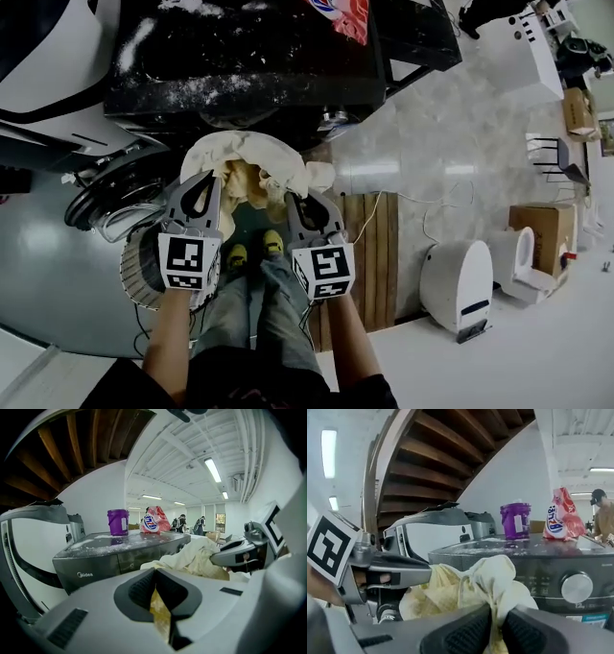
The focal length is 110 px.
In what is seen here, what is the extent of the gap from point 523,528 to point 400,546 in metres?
0.800

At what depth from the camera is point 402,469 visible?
1.263m

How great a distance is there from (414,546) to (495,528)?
1097mm

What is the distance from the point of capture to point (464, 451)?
4.639 ft

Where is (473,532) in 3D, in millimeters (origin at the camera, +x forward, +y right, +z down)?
(1354, 152, 16)

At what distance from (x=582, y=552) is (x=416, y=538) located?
0.785 meters

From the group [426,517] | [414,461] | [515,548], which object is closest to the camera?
[515,548]

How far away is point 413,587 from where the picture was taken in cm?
16.1

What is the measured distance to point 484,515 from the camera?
4.653 ft

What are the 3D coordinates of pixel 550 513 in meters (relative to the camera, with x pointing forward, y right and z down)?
(0.358, 0.341, -0.085)

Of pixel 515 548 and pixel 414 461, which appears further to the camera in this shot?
pixel 414 461

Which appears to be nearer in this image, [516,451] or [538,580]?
[538,580]

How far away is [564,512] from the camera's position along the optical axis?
0.262 m

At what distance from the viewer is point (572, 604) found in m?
0.123

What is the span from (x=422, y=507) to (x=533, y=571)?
197.6 centimetres

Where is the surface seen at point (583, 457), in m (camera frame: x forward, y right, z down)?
(1.607, 2.813, -2.086)

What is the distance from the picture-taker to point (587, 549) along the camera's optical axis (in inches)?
5.32

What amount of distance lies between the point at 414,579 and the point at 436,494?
1.883 m

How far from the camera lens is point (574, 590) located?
0.389 ft

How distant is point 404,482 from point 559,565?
1.760 meters

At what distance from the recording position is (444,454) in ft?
4.588

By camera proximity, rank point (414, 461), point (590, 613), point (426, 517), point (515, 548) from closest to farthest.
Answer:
point (590, 613)
point (515, 548)
point (426, 517)
point (414, 461)

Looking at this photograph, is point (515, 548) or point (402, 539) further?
point (402, 539)
